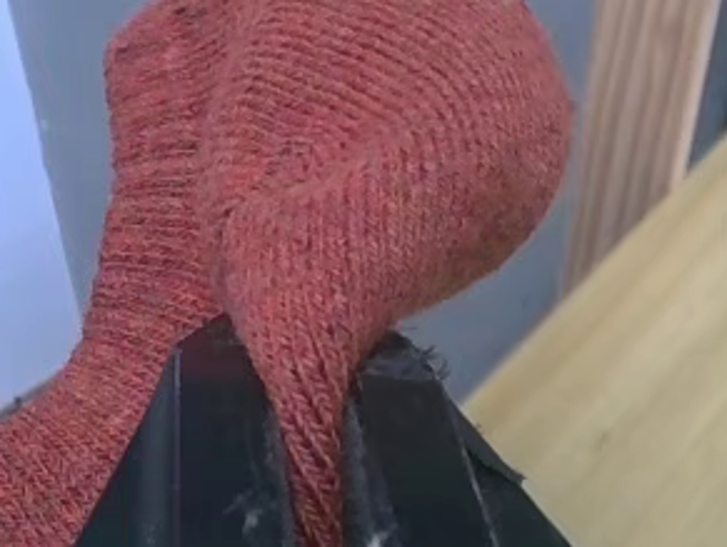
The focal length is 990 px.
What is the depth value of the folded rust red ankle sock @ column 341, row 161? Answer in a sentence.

From where the picture was taken, the folded rust red ankle sock @ column 341, row 161 is about 0.093 meters away.

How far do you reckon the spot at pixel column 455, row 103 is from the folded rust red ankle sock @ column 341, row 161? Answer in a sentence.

The vector from the spot at pixel column 455, row 103 to the folded rust red ankle sock @ column 341, row 161 has a length of 0.013 meters.

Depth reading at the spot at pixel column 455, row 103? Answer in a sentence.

The camera is separated from the spot at pixel column 455, row 103 by 0.098 meters.

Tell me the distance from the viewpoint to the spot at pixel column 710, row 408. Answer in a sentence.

The range from the camera to the spot at pixel column 710, row 408 is 0.343 meters.

